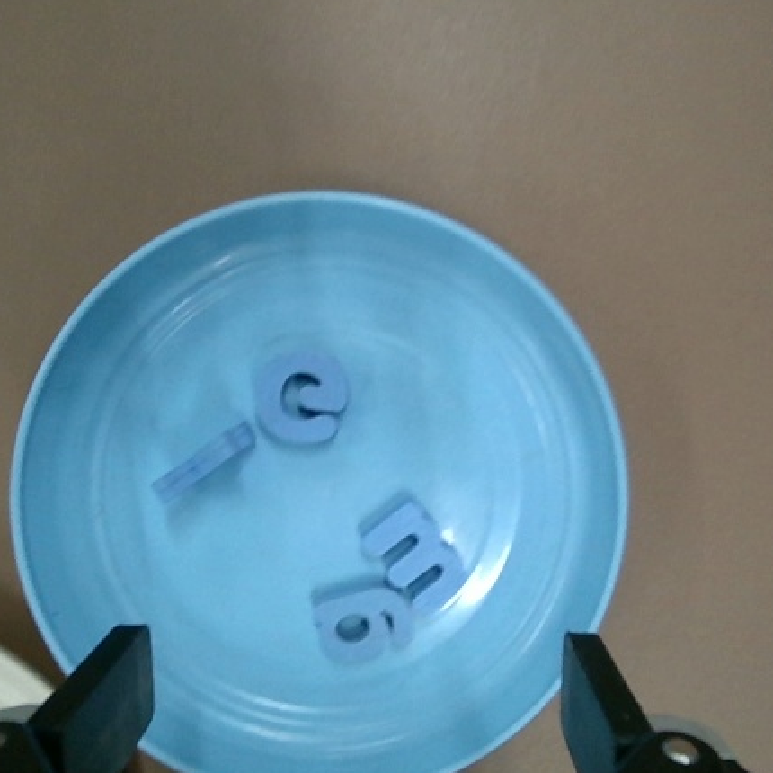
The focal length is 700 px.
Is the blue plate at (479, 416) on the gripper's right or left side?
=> right
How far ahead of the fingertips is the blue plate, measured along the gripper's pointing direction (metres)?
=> roughly 0.084 m
